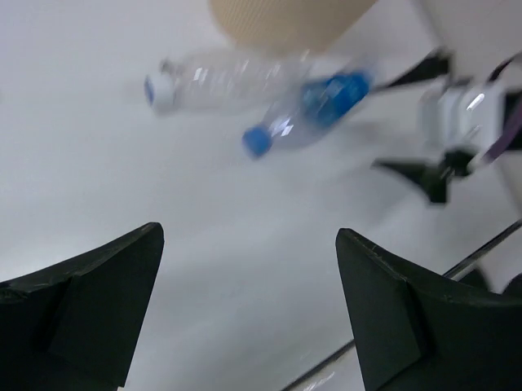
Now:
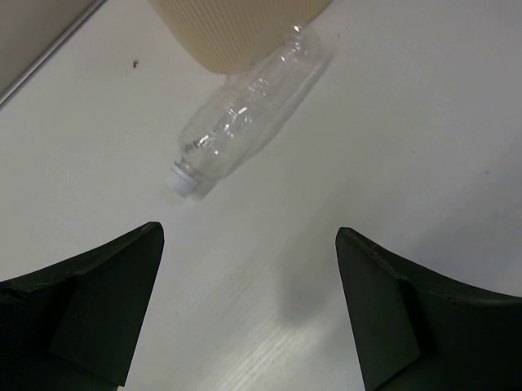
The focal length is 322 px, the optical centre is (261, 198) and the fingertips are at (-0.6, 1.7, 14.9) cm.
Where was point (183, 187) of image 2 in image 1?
[162, 99]
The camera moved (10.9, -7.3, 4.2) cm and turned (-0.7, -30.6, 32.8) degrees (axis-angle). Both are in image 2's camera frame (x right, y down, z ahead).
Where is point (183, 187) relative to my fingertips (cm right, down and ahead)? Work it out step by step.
In image 1: (162, 99)
Lens distortion: small
Without the rotation = (162, 99) rotated by (0.7, 30.6, -32.8) degrees = (292, 119)
Disparity in x = 292 − 183 = 109 px
Pixels from centre = 292 − 261 = 31 px
Depth = (focal length × move right − pixels from centre × move ahead) ÷ disparity = (322 × 10.9 − 31 × 4.2) ÷ 109 = (3509.8 − 130.2) ÷ 109 = 3379.6 ÷ 109 = 31.0 cm
Right of the camera = (x − centre x) × depth ÷ focal length = (183 − 261) × 31.0 ÷ 322 = -7.5 cm
Down from the camera = (y − centre y) × depth ÷ focal length = (187 − 198) × 31.0 ÷ 322 = -1.1 cm
Offset = (right, down, depth) − fingertips = (-7.5, -1.1, 31.0) − (-0.6, 1.7, 14.9) = (-6.9, -2.8, 16.1) cm
Between the fingers? no
